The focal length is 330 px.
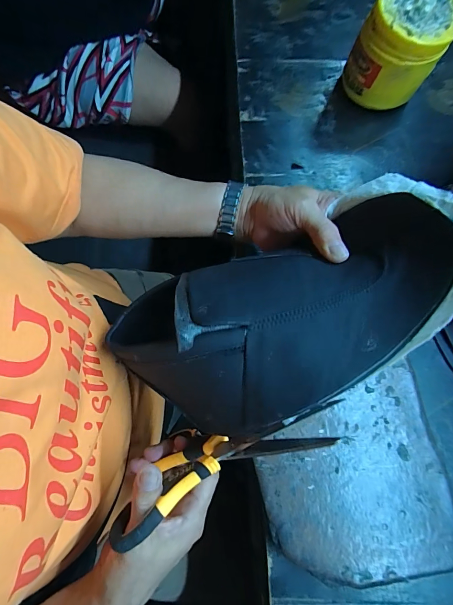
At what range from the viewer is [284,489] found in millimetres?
306

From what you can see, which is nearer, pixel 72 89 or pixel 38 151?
pixel 38 151

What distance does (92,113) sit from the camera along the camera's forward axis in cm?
62.0

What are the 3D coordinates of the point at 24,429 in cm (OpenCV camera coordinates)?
(-12.5, 7.8, 18.8)

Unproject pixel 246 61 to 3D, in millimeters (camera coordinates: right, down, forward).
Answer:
(23, -328, 459)

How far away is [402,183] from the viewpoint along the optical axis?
0.874 ft

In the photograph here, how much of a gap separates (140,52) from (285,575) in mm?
788

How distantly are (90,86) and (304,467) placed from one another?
0.69m

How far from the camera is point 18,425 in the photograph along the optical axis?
18.4 centimetres

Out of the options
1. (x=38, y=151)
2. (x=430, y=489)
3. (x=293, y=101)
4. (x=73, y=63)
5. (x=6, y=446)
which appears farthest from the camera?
(x=73, y=63)

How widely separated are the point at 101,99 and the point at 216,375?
608mm

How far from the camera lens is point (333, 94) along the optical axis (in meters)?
0.45

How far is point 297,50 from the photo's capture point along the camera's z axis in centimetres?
46.9

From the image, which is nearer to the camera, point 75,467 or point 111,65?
point 75,467

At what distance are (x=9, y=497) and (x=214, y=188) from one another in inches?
11.87

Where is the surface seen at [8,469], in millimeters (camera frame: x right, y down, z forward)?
(-128, 98, 177)

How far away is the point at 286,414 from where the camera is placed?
21.1 centimetres

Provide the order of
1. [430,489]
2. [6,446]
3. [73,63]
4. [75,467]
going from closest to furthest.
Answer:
[6,446]
[75,467]
[430,489]
[73,63]

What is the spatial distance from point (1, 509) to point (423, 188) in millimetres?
338

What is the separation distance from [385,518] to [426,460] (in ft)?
0.21

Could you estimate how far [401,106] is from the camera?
1.450 feet

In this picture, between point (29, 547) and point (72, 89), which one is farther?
point (72, 89)

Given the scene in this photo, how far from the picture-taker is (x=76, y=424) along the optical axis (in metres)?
0.24
